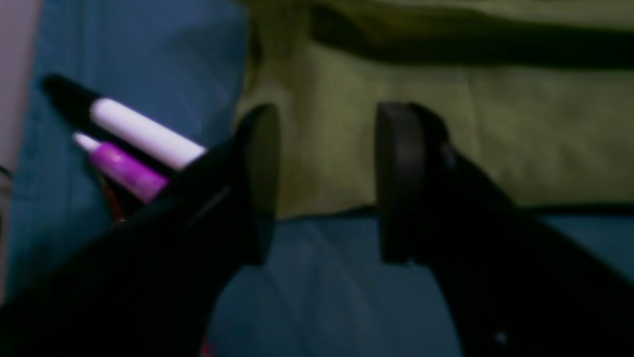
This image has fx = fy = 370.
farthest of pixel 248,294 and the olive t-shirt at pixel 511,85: Pixel 248,294.
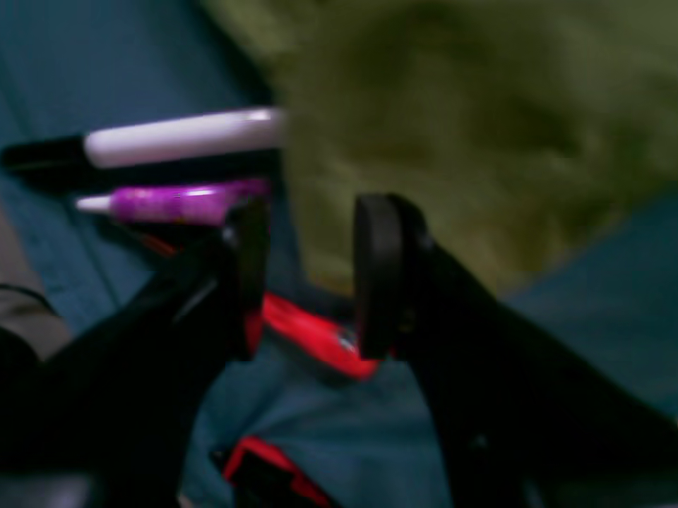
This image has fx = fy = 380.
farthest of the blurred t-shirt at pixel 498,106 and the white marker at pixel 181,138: The white marker.
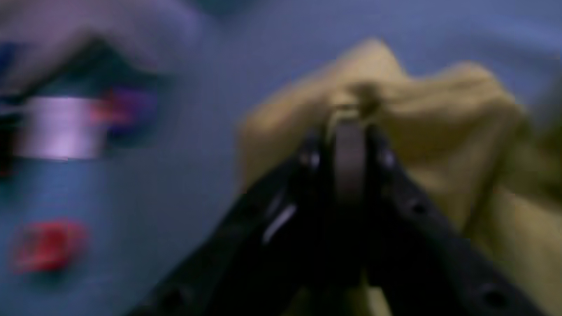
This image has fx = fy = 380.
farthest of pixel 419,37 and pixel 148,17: Pixel 148,17.
